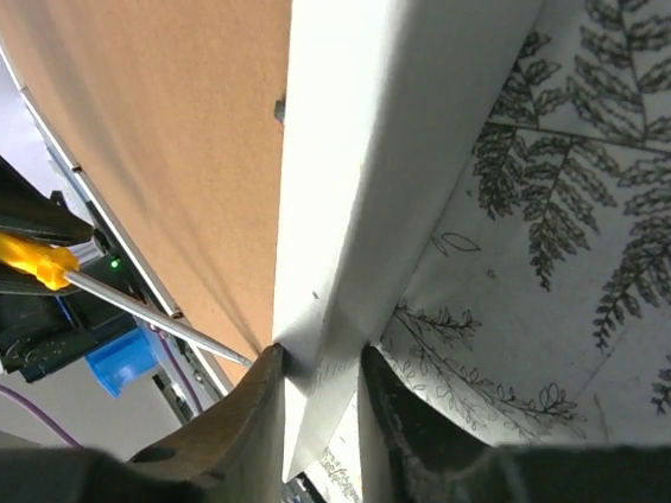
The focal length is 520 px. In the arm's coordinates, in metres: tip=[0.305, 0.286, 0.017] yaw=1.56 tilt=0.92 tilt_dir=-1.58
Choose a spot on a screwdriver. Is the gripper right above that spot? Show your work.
Screwdriver: at (39, 260)
Spot straight below the gripper: (357, 332)
Gap right in the picture ≈ -0.111 m
Gap up in the picture ≈ -0.018 m (measured parallel to the ground, though from here the point appears above the landing spot)
Picture right, in the arm's axes = (cos(yaw), sin(yaw)) = (cos(1.56), sin(1.56)) = (0.011, 1.000)
Picture up, in the arm's axes = (-sin(yaw), cos(yaw)) = (-1.000, 0.011)
Move = gap right × picture right + gap up × picture up = -0.111 × (0.011, 1.000) + (-0.018) × (-1.000, 0.011) = (0.017, -0.111) m
Goal = tip + move = (0.305, 0.286) + (0.017, -0.111) = (0.322, 0.175) m
Distance to move = √(0.017² + (-0.111)²) = 0.112 m
Lined up (within 0.02 m)? 0.112 ≥ 0.02, so no
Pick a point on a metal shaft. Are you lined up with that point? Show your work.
Metal shaft: at (89, 284)
Spot straight below the gripper: (357, 332)
Gap right in the picture ≈ -0.099 m
Gap up in the picture ≈ -0.029 m (measured parallel to the ground, though from here the point appears above the landing spot)
Picture right, in the arm's axes = (cos(yaw), sin(yaw)) = (cos(1.56), sin(1.56)) = (0.011, 1.000)
Picture up, in the arm's axes = (-sin(yaw), cos(yaw)) = (-1.000, 0.011)
Move = gap right × picture right + gap up × picture up = -0.099 × (0.011, 1.000) + (-0.029) × (-1.000, 0.011) = (0.028, -0.099) m
Goal = tip + move = (0.305, 0.286) + (0.028, -0.099) = (0.333, 0.187) m
Distance to move = √(0.028² + (-0.099)²) = 0.103 m
Lined up (within 0.02 m)? 0.103 ≥ 0.02, so no
